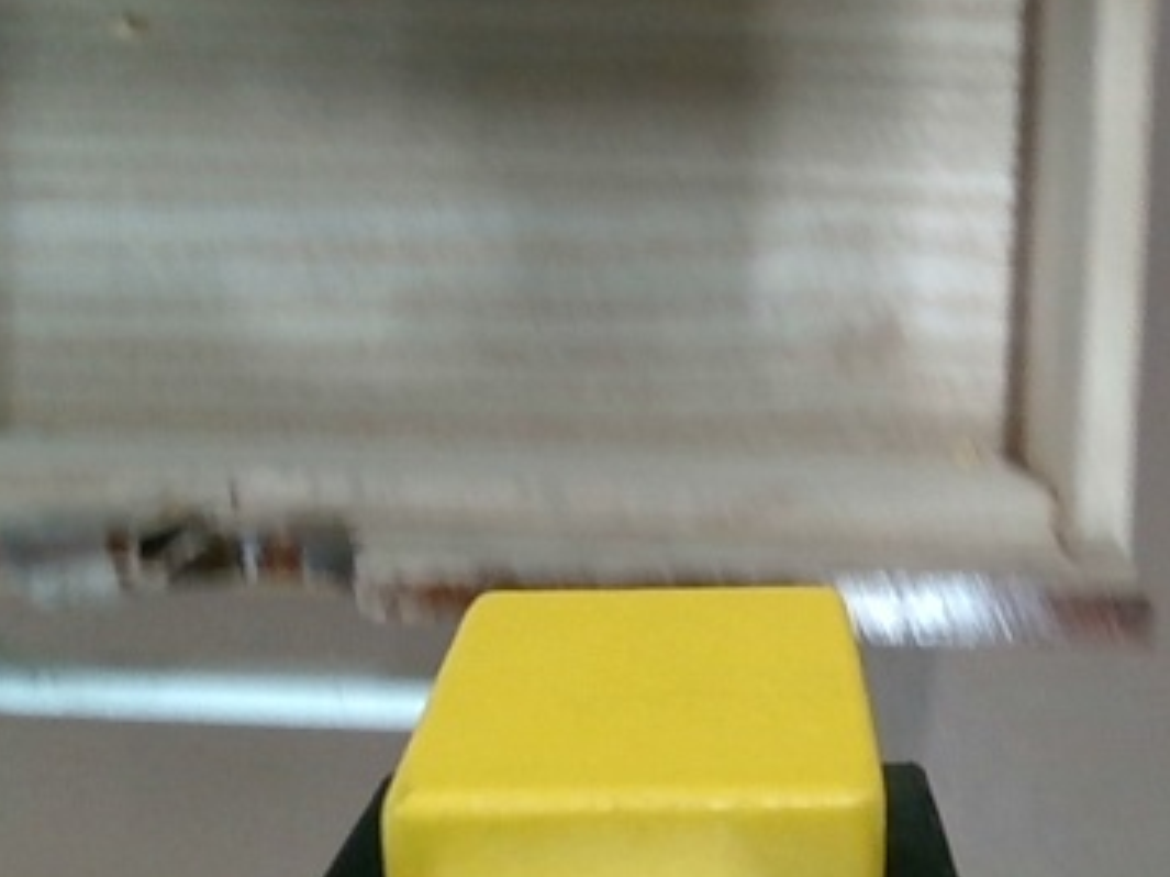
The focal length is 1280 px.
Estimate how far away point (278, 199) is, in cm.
28.3
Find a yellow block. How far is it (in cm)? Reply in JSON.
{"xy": [637, 789], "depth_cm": 12.5}
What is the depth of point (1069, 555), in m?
0.23
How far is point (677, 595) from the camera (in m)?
0.17
